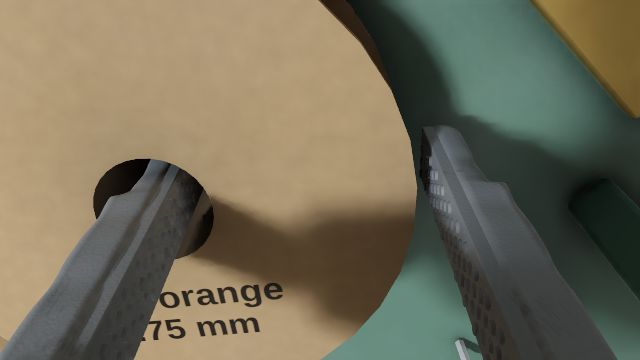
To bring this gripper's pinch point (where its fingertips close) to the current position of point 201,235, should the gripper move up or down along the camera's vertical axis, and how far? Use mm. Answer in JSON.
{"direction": "down", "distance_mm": 24}

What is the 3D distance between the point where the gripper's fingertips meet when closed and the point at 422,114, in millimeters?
43

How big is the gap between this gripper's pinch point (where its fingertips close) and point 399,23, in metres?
0.050

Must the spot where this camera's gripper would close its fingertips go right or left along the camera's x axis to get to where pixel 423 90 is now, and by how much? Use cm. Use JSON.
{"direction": "right", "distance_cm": 3.8}

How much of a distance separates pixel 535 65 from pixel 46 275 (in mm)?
164

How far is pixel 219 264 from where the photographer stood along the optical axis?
15.1 cm

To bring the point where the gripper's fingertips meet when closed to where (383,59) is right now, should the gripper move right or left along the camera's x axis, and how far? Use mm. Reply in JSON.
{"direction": "right", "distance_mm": 24}

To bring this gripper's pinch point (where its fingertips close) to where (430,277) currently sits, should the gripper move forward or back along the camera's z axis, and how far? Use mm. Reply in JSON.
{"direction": "forward", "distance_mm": 48}

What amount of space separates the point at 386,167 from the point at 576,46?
0.071 meters

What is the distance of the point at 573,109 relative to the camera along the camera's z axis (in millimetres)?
182

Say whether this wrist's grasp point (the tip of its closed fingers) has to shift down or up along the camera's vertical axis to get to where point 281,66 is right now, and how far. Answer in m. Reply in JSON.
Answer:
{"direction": "up", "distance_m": 0.018}

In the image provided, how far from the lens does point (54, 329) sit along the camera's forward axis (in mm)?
90

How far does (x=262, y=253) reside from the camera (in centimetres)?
14.9

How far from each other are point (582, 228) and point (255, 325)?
11.8 cm

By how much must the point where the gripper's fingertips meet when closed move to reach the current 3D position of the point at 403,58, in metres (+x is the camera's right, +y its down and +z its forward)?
(0.030, -0.032, 0.006)

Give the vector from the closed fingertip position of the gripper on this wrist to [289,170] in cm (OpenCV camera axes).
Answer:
(-0.5, 0.5, -3.2)

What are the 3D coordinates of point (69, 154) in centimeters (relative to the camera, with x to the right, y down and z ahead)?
(-6.3, -0.6, 13.5)

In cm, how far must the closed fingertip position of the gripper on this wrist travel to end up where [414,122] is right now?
4.1

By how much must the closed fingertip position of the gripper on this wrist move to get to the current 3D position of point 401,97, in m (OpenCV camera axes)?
(0.030, -0.020, 0.012)

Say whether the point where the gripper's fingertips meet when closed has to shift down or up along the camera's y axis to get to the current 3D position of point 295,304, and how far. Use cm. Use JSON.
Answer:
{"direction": "down", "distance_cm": 4.5}
